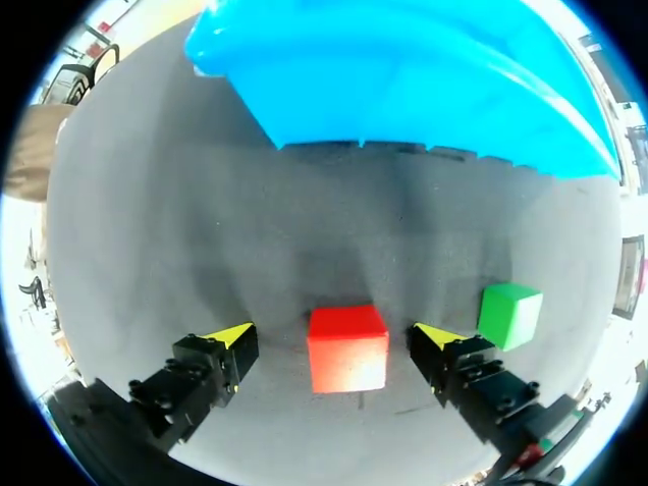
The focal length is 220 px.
Find the real distance, not the image one, between the spot at 278,243 and the spot at 351,215. Answer in centimeters.
=> 3.5 cm
5 cm — is the spot at 152,215 closer than that to the camera?
=> no
In this picture, how far from the camera is the green cube in centimeters?
=> 7.4 cm
Need to know the nearer one: the spot at 337,131 or the blue plastic box seen at 426,112.
=> the blue plastic box seen at 426,112
